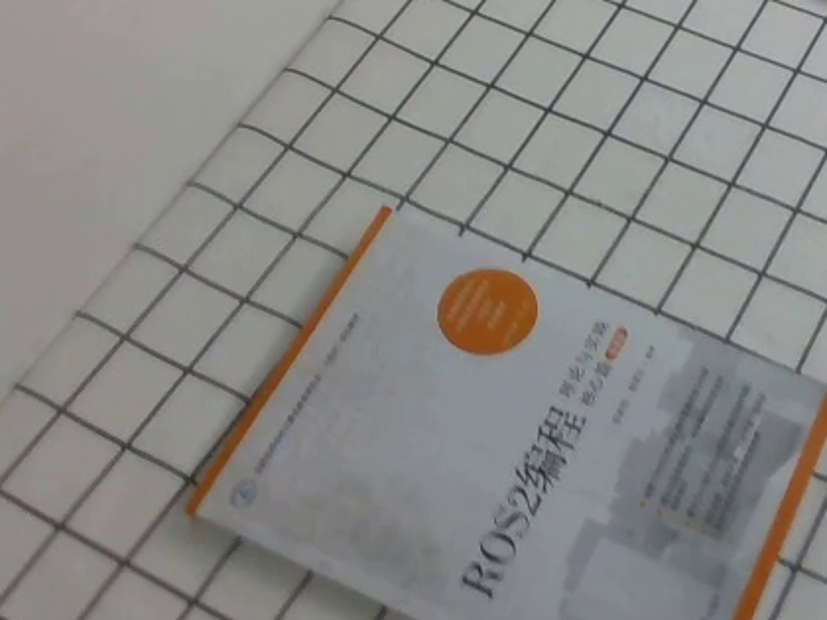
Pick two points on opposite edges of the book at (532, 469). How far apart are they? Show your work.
True size ≈ 25.8 cm
Edge pixels: (283, 362), (769, 571)
Size in pixels = √((769 − 283)² + (571 − 362)²) = 529 px
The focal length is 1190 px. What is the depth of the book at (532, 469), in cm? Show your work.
Distance = focal length × true size ÷ size in pixels = 1190 × 25.8 ÷ 529 = 58.0 cm
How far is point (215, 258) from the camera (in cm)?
65.0
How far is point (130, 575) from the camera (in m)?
0.557
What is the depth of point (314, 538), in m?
0.555
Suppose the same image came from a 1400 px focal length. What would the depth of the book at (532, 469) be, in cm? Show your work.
Distance = focal length × true size ÷ size in pixels = 1400 × 25.8 ÷ 529 = 68.3 cm
